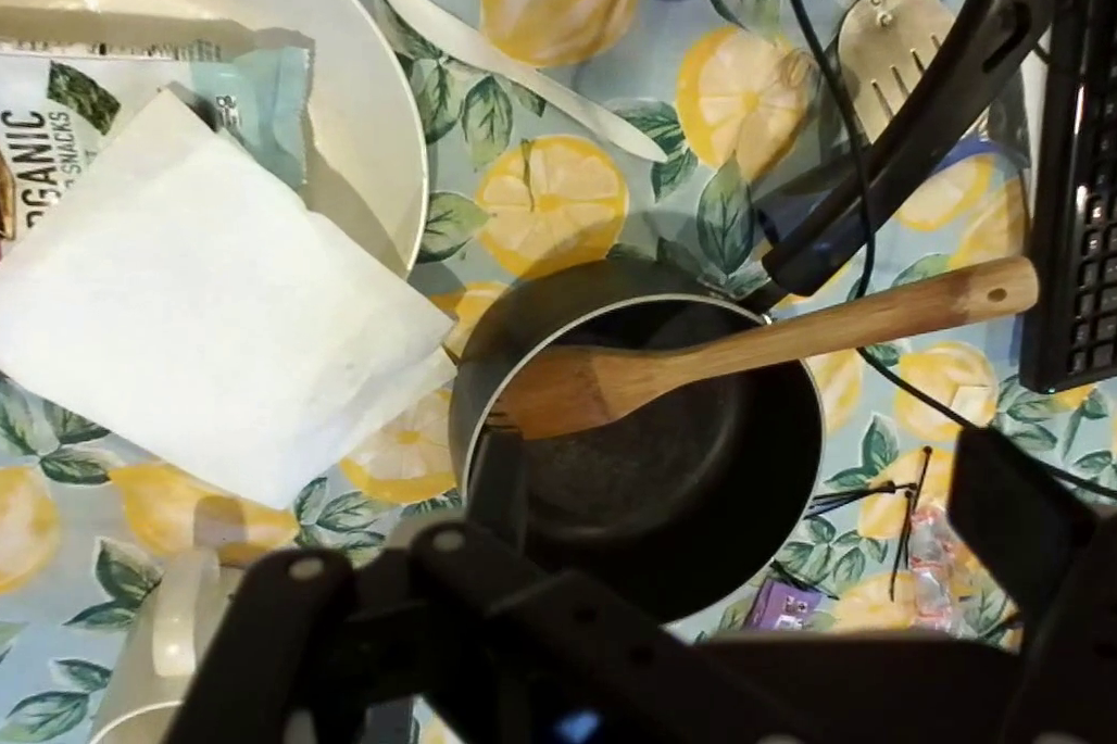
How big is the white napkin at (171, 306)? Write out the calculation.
Physical size ≈ 17.3 cm
Edges: (52, 208), (349, 451)
Size in pixels = √((349 − 52)² + (451 − 208)²) = 384 px
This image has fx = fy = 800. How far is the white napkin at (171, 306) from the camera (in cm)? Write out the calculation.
Depth = focal length × physical size / size in pixels = 800 × 17.3 / 384 = 36.0 cm
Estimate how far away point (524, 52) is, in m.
0.372
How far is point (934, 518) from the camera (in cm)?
56.4
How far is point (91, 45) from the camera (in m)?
0.291
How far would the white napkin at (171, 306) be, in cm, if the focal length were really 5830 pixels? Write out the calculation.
Depth = focal length × physical size / size in pixels = 5830 × 17.3 / 384 = 262.7 cm
